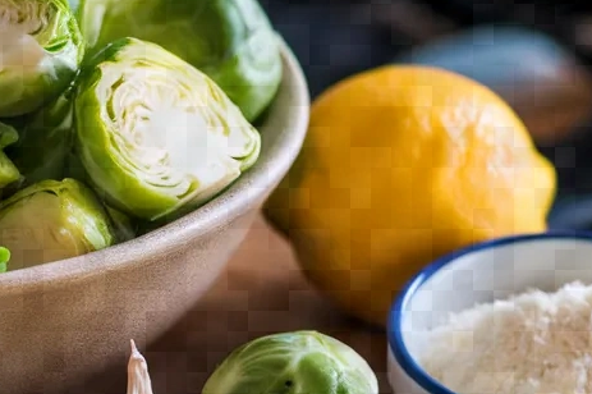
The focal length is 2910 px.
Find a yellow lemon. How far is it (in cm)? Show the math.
Position in the image: (408, 182)
Endpoints: (290, 238), (521, 126)
Apparent size = sqrt((521 - 290)**2 + (238 - 126)**2) = 257 px
Actual size ~ 6.1 cm
Distance from the camera = focal length * actual size / apparent size = 2910 * 6.1 / 257 = 69.1 cm
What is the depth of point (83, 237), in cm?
60.3
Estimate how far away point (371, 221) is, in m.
0.683
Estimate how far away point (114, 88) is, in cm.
60.6
